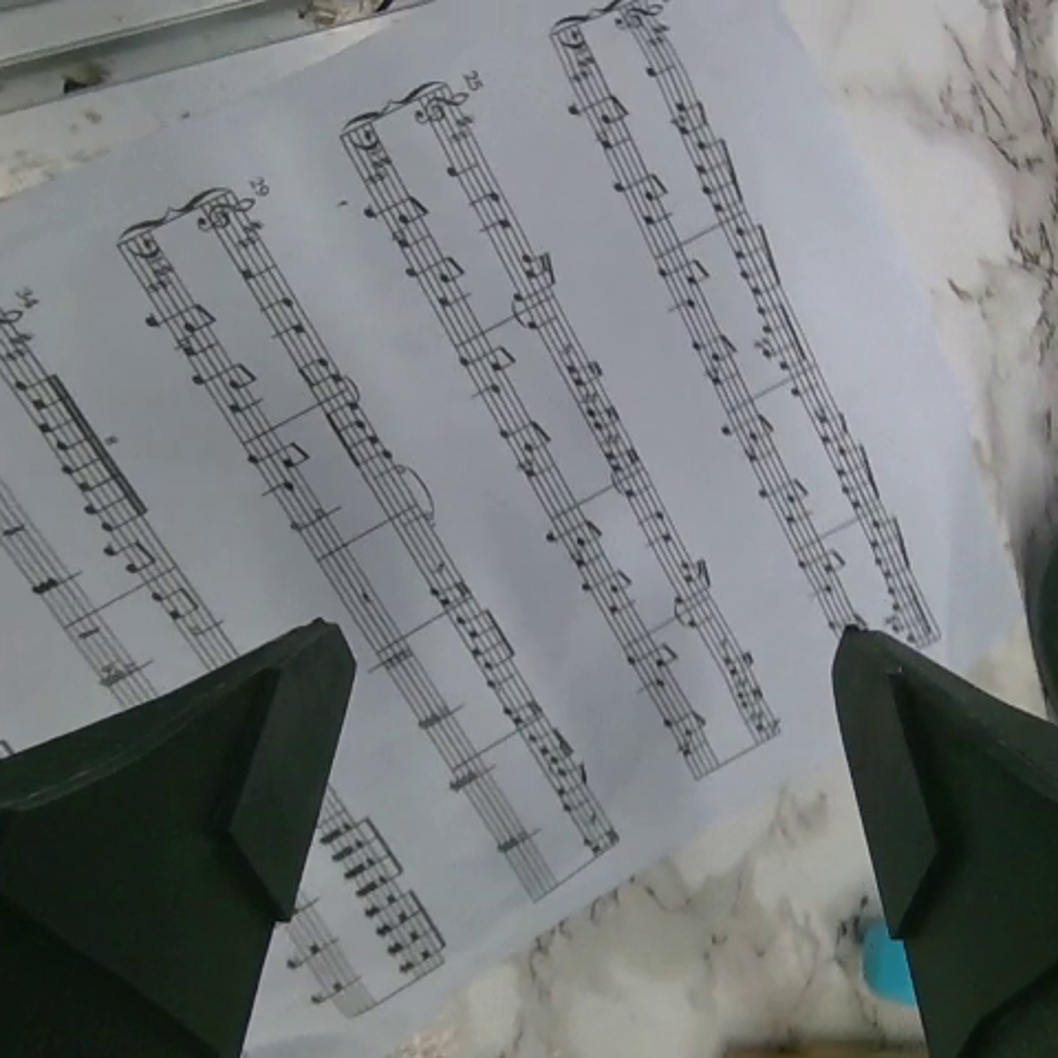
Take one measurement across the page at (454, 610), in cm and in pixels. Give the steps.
Real size ≈ 20.6 cm
Endpoints: (233, 107), (583, 902)
Size in pixels = √((583 - 233)² + (902 - 107)²) = 869 px
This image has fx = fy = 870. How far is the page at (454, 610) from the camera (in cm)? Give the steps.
Depth = focal length · real size / size in pixels = 870 · 20.6 / 869 = 20.6 cm
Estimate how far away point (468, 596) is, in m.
0.21
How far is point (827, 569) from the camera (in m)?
0.23
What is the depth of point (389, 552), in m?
0.20
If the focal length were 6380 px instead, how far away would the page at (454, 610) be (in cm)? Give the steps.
Depth = focal length · real size / size in pixels = 6380 · 20.6 / 869 = 151.2 cm
